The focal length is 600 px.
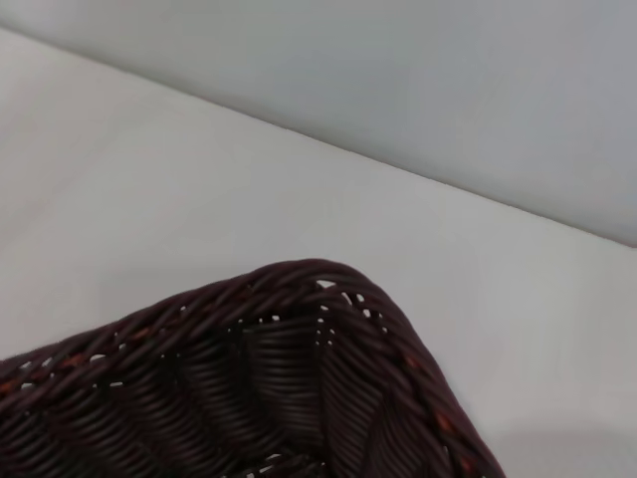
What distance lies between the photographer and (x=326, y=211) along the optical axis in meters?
0.352

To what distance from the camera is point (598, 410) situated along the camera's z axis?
11.00 inches

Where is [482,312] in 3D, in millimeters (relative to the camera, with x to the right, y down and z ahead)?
(82, 38, 317)

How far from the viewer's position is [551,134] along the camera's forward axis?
315 millimetres

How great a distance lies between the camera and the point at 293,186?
36.0cm

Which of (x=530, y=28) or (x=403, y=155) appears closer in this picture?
(x=530, y=28)

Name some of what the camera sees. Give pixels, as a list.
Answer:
- basket (328,300)

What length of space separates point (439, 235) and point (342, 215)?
57 mm

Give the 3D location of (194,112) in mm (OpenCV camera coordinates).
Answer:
(-85, -84, 394)

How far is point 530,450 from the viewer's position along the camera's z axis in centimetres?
26.9

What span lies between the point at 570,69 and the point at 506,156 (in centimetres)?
6.8

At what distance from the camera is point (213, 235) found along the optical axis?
0.334m

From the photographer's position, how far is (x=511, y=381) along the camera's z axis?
29.1cm

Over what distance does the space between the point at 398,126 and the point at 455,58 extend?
0.064 meters

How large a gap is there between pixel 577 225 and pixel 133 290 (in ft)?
0.832

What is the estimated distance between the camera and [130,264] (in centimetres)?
32.2
